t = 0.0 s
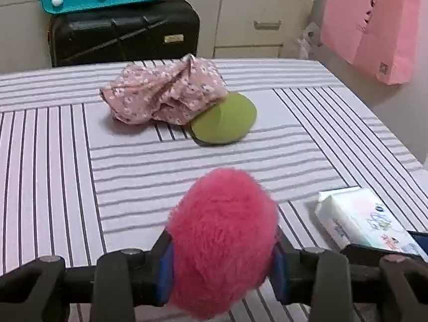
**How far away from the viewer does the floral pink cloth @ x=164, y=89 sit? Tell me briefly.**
It's about 250 mm away.

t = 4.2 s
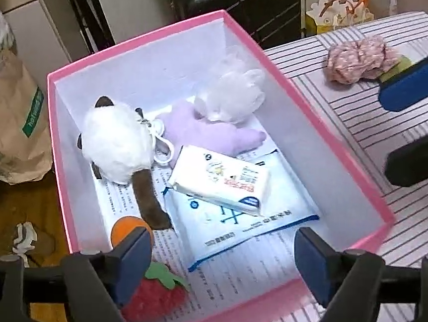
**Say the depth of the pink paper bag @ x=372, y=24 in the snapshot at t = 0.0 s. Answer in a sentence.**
The camera is 858 mm from the pink paper bag @ x=372, y=24 in the snapshot at t = 0.0 s.

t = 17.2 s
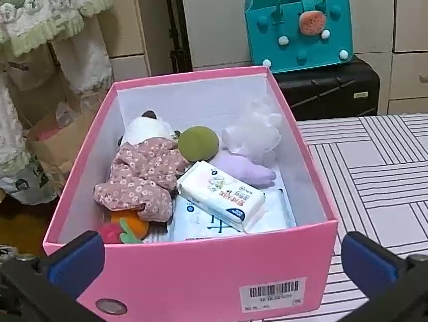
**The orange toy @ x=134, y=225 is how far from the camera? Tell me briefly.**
Close to 359 mm.

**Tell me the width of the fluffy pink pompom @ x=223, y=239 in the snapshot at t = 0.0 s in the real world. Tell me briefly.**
I'd say 38 mm.

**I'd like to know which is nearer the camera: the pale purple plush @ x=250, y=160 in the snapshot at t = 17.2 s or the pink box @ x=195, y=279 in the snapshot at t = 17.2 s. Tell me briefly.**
The pink box is closer.

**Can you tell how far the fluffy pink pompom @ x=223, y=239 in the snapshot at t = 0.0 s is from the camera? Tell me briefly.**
Roughly 129 mm.

